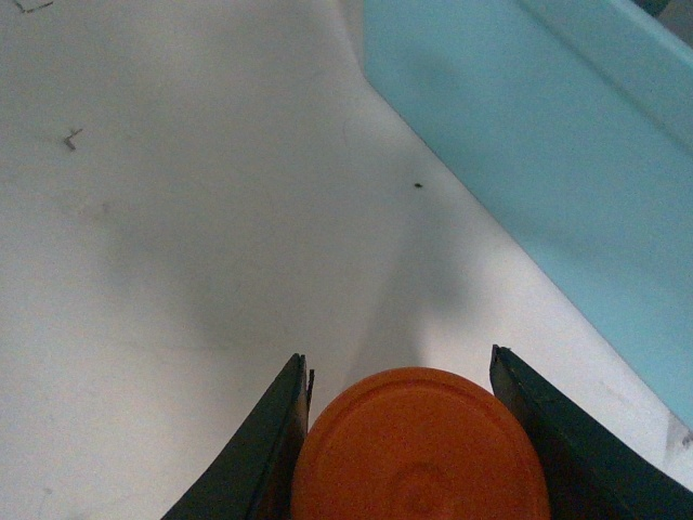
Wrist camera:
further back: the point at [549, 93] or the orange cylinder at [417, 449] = the point at [549, 93]
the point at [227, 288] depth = 17.6 centimeters
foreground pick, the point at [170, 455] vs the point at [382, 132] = the point at [170, 455]
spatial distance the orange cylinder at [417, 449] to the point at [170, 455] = 11.5 centimeters
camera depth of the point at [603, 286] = 15.0 centimeters
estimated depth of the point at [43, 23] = 22.3 centimeters
